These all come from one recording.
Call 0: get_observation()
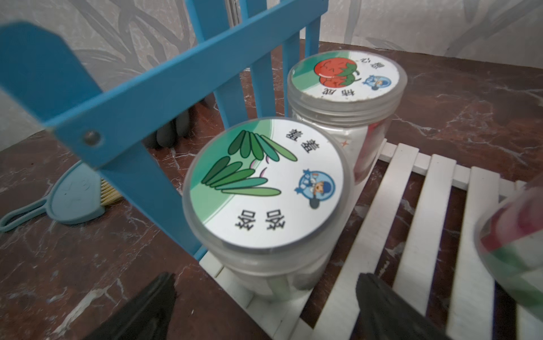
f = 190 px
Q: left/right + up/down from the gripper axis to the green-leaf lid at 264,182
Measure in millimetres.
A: 1 left, 43 up
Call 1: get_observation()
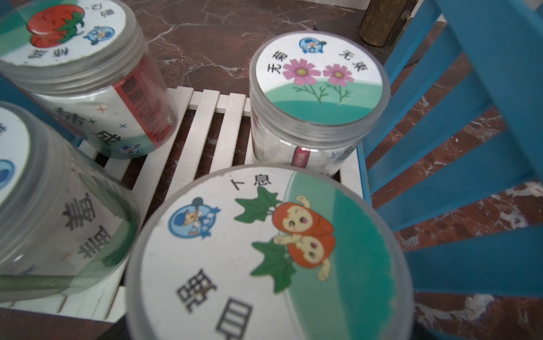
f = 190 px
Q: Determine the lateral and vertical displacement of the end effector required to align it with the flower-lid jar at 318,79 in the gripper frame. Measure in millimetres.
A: 30 right, 83 up
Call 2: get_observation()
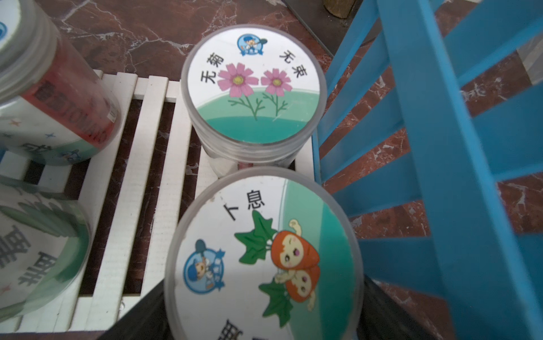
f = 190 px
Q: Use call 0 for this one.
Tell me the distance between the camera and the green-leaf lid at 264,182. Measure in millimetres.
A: 90
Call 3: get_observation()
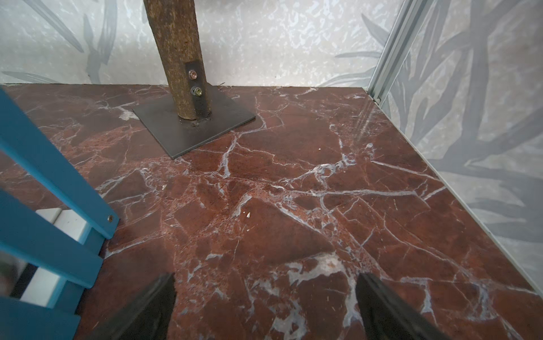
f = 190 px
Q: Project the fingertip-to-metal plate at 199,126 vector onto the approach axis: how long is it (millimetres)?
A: 221
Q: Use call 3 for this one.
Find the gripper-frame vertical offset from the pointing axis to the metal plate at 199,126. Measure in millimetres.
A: 16 up
